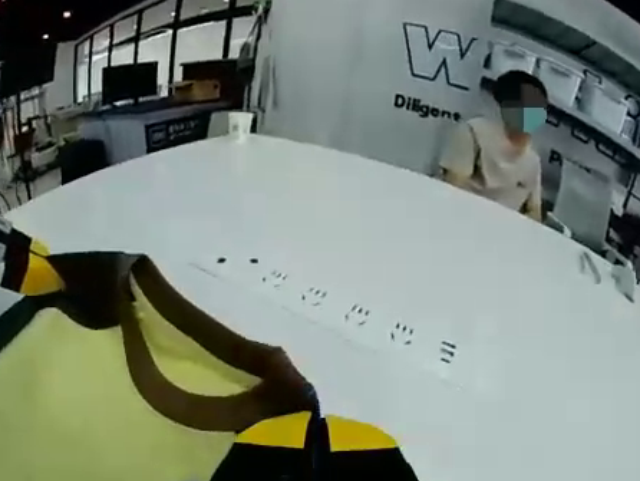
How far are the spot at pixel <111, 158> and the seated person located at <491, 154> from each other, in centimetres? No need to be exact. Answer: around 246 cm
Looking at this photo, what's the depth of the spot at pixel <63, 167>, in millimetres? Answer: around 1870 mm
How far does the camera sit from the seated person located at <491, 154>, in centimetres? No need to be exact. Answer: around 96 cm
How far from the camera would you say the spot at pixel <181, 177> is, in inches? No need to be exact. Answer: around 20 in
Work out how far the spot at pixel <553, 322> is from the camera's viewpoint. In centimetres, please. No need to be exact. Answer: around 28 cm
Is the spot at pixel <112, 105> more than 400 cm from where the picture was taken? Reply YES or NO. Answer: NO
